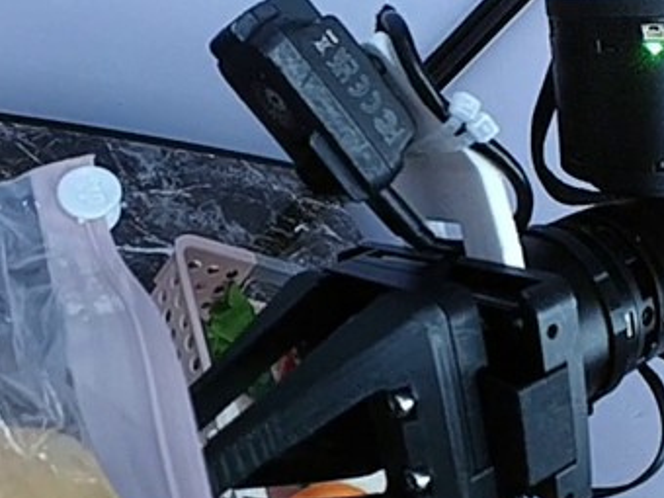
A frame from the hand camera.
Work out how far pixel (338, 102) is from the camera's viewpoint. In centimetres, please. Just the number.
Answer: 15.1
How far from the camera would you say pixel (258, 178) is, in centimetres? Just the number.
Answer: 69.9
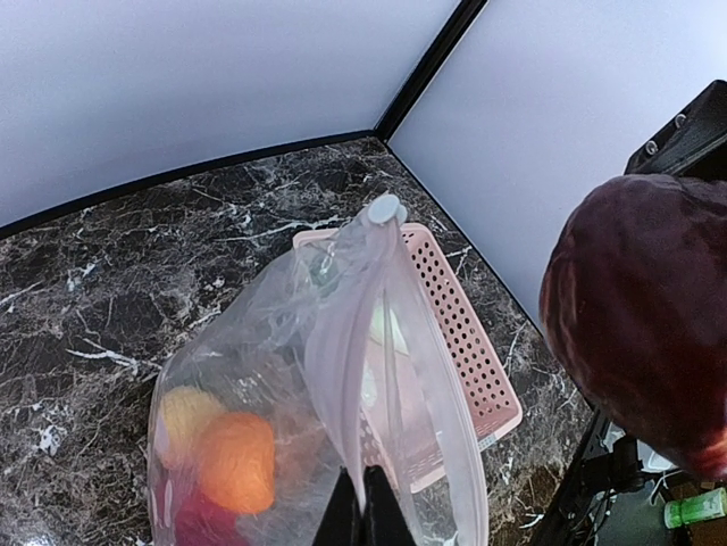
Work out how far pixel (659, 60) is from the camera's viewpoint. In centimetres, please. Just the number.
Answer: 41.2
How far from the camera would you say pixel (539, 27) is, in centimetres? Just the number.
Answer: 52.9
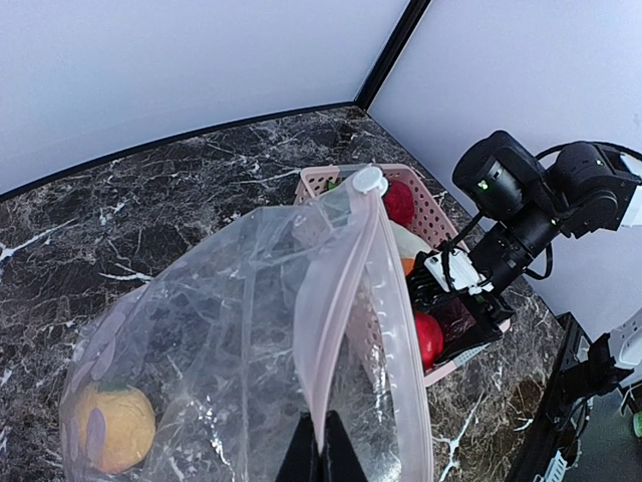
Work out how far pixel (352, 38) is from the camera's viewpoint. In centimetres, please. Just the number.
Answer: 61.8
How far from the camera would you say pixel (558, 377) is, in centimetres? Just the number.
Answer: 48.6
